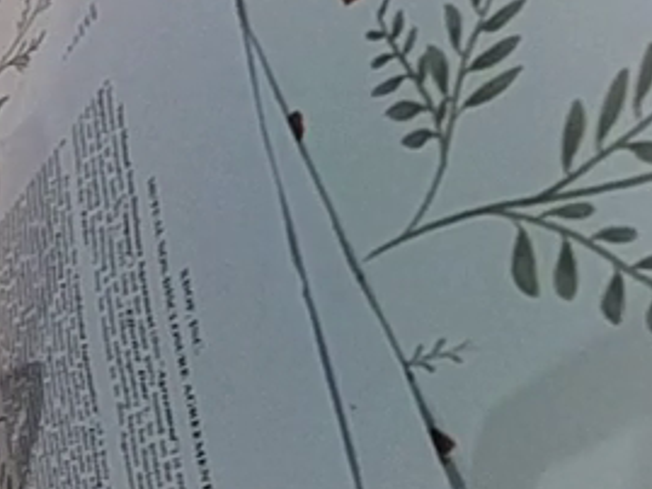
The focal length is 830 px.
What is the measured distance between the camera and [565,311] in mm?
113

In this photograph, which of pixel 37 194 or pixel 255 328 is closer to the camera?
pixel 255 328

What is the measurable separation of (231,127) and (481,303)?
78 millimetres

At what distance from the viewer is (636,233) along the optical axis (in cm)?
10.7

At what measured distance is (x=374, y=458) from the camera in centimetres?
13.6

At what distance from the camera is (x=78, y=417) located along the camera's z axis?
0.216m

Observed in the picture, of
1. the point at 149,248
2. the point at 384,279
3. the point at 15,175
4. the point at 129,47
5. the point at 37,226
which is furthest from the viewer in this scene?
the point at 15,175

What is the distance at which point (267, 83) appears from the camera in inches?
6.77

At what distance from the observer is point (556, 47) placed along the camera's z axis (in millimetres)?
121

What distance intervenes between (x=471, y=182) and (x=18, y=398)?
0.179 metres

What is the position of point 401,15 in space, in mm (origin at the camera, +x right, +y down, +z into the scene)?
(13, -42, 147)

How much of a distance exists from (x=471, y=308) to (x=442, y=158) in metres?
0.026

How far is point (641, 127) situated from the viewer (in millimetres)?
109

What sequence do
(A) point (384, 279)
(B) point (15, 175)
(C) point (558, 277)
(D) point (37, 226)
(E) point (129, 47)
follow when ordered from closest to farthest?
(C) point (558, 277)
(A) point (384, 279)
(E) point (129, 47)
(D) point (37, 226)
(B) point (15, 175)

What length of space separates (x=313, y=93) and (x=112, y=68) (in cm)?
9.0

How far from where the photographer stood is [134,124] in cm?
21.3

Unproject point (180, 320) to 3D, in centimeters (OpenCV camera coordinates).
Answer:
(-3.3, 1.7, 18.3)

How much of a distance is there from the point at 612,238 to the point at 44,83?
214 millimetres

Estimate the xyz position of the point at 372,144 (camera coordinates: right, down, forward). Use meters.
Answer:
(0.008, -0.018, 0.147)

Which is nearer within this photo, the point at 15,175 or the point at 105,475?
the point at 105,475

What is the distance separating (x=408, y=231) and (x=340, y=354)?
0.025m

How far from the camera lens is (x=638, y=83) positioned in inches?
4.31

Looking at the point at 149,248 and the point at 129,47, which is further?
the point at 129,47
